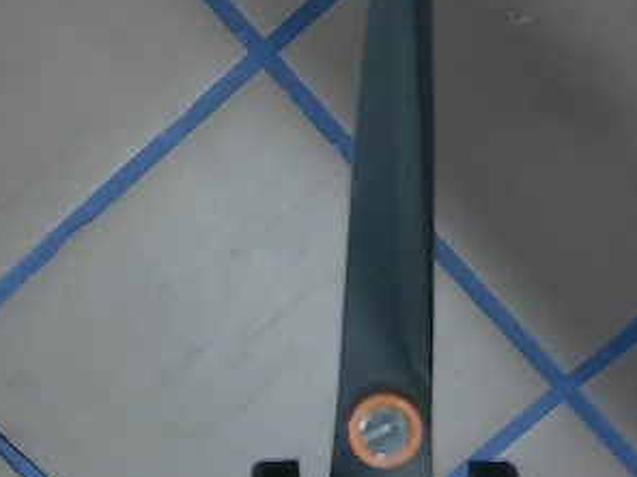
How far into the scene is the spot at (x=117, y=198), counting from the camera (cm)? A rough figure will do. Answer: It's about 50 cm away.
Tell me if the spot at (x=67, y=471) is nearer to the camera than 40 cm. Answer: No.
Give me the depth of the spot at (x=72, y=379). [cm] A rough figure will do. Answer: Around 53 cm.
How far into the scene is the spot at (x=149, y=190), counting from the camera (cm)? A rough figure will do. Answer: Estimated at 50 cm.
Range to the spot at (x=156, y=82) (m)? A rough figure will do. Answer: Somewhere near 0.49 m.
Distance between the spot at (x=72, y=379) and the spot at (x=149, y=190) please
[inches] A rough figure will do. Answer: I'd say 4 in.
